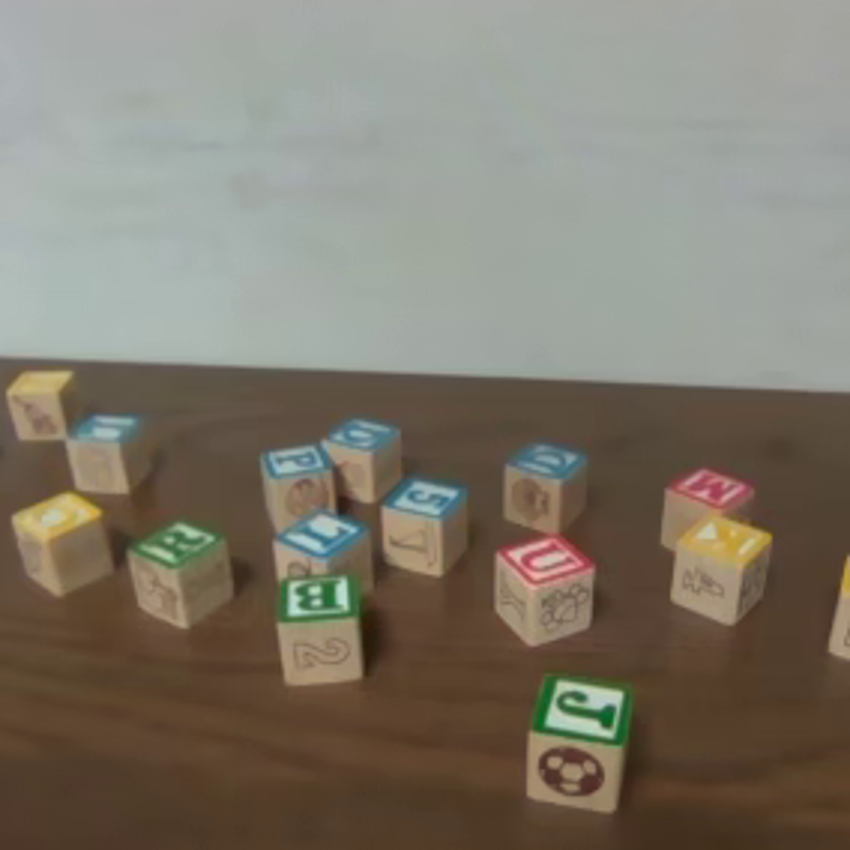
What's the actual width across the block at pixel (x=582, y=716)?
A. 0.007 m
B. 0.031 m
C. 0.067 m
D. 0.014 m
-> B
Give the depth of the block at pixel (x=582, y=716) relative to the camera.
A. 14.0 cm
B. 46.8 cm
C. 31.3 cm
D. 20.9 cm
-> C
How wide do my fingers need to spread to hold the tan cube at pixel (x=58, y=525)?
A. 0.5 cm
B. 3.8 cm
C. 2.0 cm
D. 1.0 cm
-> B
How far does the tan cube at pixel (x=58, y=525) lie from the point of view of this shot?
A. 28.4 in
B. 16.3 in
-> B
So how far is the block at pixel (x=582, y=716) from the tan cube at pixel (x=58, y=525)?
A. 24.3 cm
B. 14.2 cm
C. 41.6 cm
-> A
